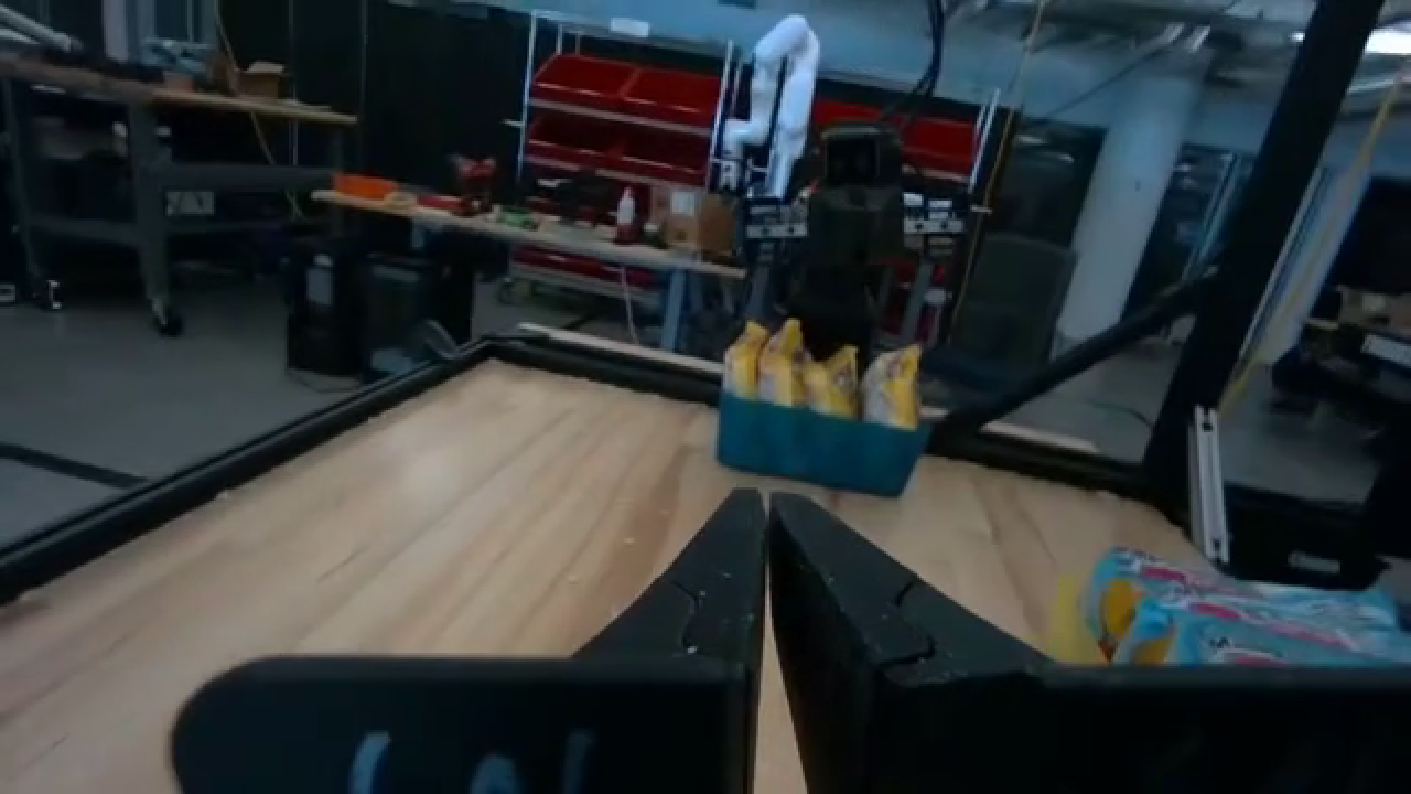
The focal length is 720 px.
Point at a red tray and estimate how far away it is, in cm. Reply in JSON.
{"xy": [669, 95], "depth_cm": 452.7}
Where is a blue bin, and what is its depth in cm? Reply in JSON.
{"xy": [781, 442], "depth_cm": 62.2}
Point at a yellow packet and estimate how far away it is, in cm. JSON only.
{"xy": [741, 356], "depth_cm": 62.4}
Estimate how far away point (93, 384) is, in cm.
260.7
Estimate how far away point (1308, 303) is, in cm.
482.0
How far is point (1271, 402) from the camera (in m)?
4.986
